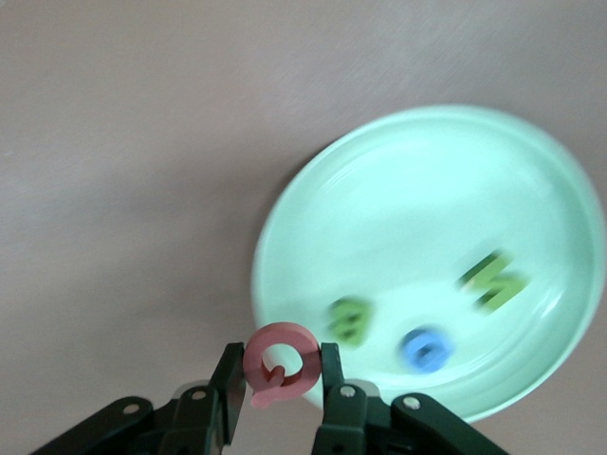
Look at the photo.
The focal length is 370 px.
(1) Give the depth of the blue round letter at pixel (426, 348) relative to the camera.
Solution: around 24.0 cm
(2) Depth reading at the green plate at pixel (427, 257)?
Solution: around 23.0 cm
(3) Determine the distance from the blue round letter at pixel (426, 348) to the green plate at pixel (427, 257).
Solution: around 6.2 cm
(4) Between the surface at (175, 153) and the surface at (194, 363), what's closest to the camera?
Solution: the surface at (175, 153)
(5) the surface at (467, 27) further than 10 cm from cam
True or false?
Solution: true
